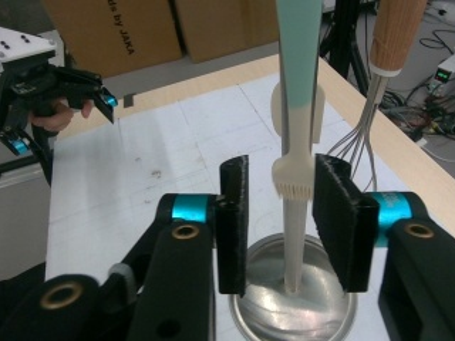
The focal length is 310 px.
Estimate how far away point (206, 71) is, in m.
1.885
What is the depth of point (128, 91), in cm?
181.8
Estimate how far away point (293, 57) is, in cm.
13.6
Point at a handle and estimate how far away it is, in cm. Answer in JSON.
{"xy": [387, 56], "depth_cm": 15.8}
